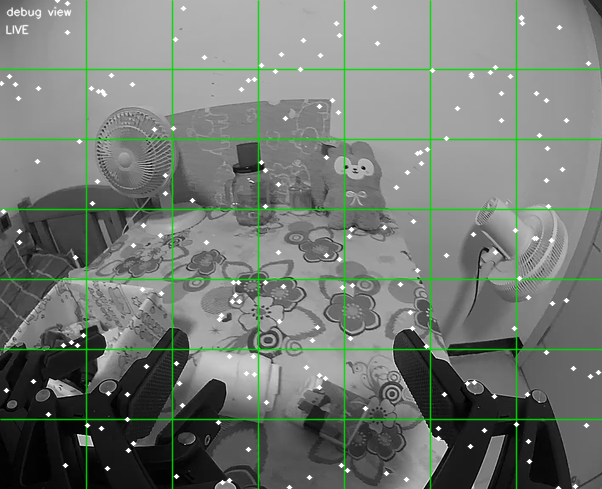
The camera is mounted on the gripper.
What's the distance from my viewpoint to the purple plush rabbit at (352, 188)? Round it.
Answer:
55 cm or so.
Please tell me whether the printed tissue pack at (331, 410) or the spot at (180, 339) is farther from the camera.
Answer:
It would be the printed tissue pack at (331, 410).
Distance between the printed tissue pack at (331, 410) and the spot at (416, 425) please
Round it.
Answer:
About 10 cm, straight-line.
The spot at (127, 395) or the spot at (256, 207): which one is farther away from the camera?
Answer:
That's the spot at (256, 207).
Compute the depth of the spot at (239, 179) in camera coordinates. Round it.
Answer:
About 55 cm.
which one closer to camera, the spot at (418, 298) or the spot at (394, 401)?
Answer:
Going with the spot at (394, 401).
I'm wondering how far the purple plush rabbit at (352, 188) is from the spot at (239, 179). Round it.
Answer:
I get 24 cm.
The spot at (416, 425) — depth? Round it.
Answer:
That's 20 cm.
